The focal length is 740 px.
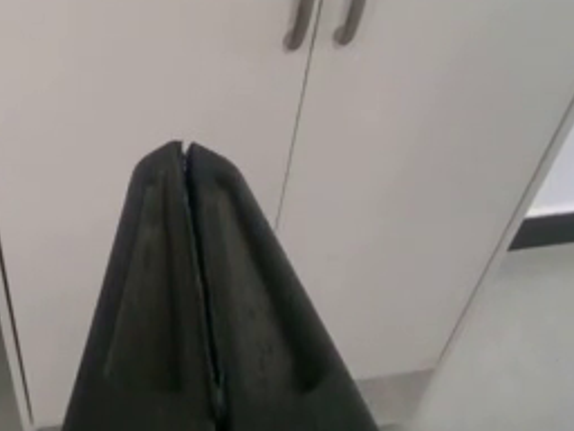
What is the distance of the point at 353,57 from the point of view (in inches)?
22.71

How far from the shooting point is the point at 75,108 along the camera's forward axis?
1.686ft

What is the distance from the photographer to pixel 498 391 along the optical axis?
3.819ft

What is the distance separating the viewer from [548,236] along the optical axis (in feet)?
4.473

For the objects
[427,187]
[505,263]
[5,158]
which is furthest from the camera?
[505,263]

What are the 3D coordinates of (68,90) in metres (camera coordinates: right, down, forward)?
(-0.154, -0.088, 0.502)

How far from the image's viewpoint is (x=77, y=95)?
0.507 meters

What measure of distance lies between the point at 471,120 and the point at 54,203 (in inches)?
14.13

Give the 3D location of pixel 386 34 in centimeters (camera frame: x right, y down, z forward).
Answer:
(7.0, -13.3, 57.1)

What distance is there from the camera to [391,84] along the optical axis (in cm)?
61.0

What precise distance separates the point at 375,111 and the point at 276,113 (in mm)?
85

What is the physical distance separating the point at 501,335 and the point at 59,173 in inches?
33.95

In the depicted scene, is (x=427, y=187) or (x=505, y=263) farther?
(x=505, y=263)

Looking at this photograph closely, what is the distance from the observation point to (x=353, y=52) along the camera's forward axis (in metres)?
0.573

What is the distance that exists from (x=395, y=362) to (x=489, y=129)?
1.253 ft

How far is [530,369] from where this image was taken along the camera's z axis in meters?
1.200

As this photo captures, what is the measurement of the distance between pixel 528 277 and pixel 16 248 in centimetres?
93.9

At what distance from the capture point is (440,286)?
861 millimetres

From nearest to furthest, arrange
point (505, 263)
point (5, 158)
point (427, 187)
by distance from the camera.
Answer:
point (5, 158) → point (427, 187) → point (505, 263)

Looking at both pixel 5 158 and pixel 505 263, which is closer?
pixel 5 158

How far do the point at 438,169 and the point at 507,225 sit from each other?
0.452ft

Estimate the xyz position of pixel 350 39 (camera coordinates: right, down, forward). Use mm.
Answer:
(43, -128, 555)
